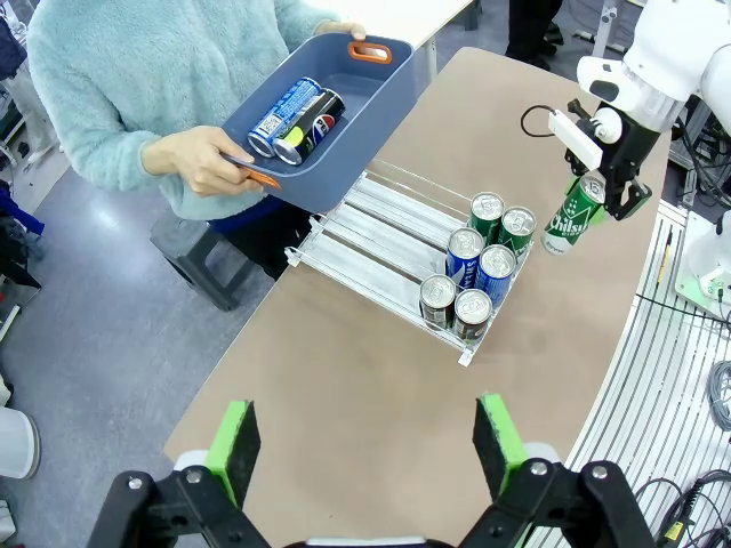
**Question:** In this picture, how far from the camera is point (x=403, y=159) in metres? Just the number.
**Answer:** 0.83

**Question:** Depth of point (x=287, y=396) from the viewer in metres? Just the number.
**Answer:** 0.67

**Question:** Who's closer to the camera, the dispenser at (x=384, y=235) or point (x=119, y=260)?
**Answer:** dispenser at (x=384, y=235)

